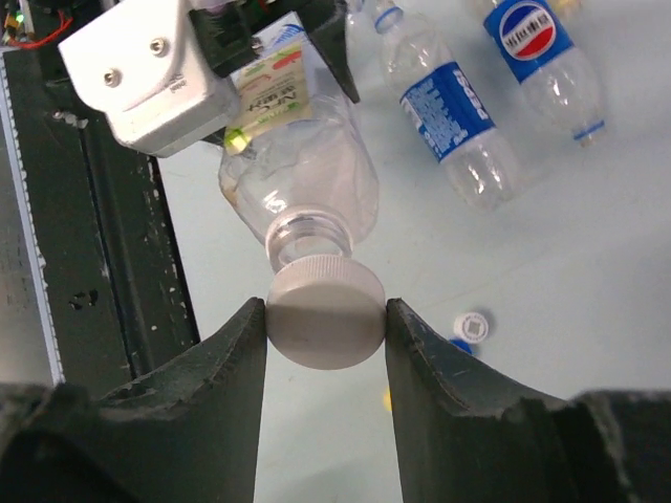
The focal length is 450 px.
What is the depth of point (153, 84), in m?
0.145
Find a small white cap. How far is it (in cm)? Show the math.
Position in the image: (471, 324)
Opposite edges: (453, 328), (488, 328)
Apparent span = 488 − 453 = 35 px
Actual span ≈ 3.3 cm
Distance from the camera = focal length × actual span ÷ apparent span = 450 × 3.3 ÷ 35 = 42.4 cm
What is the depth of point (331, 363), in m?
0.148
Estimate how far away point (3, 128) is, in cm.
43.5
